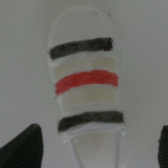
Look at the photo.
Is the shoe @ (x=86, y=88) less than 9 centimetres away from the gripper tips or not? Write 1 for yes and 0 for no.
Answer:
1
